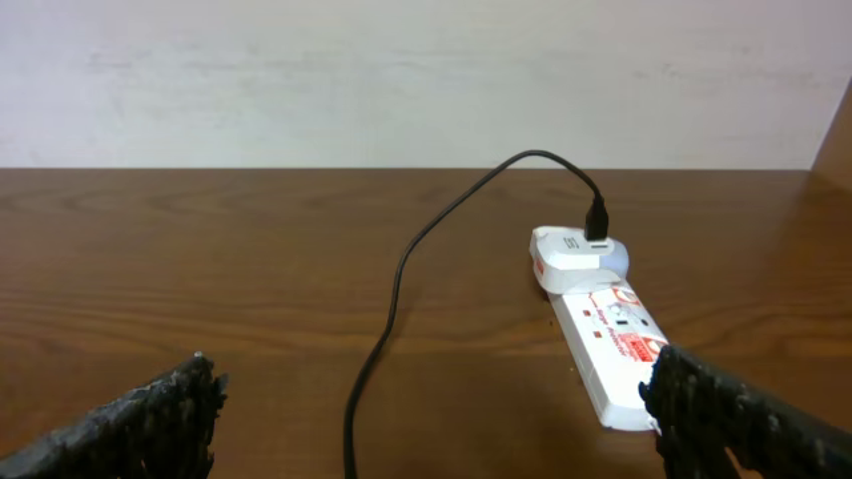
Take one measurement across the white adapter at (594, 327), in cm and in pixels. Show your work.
Physical span ≈ 6.3 cm
Edges: (567, 340), (642, 307)
Span in the image = √((642 - 567)² + (340 - 307)²) = 82 px
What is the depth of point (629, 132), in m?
0.586
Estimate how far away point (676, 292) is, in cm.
37.8
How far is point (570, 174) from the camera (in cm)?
58.8
